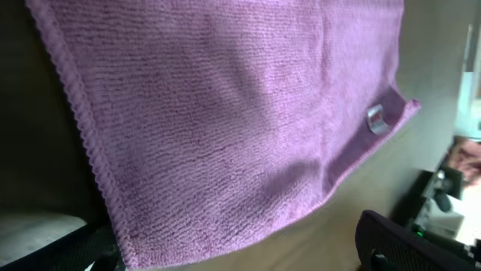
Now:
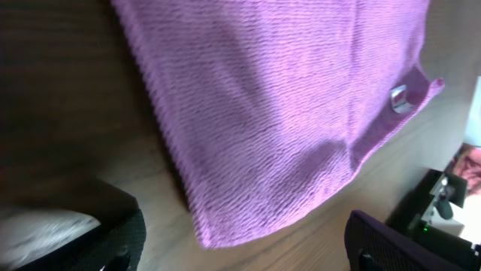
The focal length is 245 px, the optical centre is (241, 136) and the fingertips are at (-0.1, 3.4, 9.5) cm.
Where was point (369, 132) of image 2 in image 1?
[344, 152]
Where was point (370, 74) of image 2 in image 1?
[343, 93]
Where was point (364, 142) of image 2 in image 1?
[340, 163]
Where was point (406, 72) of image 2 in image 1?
[382, 93]
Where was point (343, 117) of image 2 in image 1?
[315, 136]
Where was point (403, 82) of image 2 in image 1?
[378, 102]
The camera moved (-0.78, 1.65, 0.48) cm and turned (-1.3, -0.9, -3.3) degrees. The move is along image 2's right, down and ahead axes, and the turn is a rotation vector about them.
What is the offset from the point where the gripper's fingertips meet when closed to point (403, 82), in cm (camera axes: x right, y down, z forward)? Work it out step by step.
Match in image 1: (378, 102)
Lens distortion: small, but the shift is too small to rely on once the turn is undone
Depth ≈ 24.4 cm
Right of the camera ≈ 16.3 cm
Down from the camera ≈ -5.4 cm
Offset = (right, down, depth) - fingertips = (16.3, -5.4, 24.4) - (-0.1, 3.4, 9.5) = (16.4, -8.8, 14.9) cm
Would closing now pinch that exact spot? no
